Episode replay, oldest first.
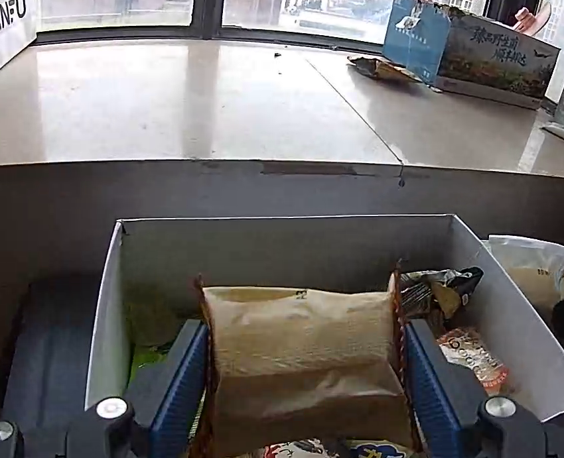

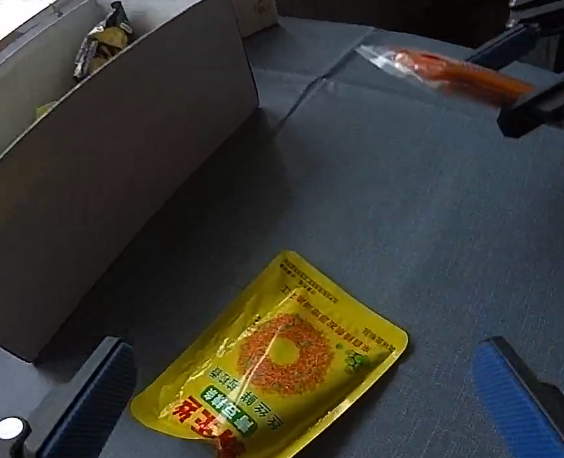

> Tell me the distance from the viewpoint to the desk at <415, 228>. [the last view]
That's 24.9 centimeters.
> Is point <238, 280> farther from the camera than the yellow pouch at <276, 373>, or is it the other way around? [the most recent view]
Point <238, 280> is more distant.
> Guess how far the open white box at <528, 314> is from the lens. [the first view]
Depth: 25.7 centimeters.
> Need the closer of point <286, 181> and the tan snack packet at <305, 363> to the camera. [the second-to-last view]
The tan snack packet at <305, 363>, it seems.
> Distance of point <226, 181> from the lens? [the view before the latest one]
Depth: 36.4 centimeters.
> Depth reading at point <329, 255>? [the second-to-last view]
Somewhere near 33.8 centimeters.
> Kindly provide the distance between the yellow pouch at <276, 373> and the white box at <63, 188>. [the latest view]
That's roughly 16.6 centimeters.
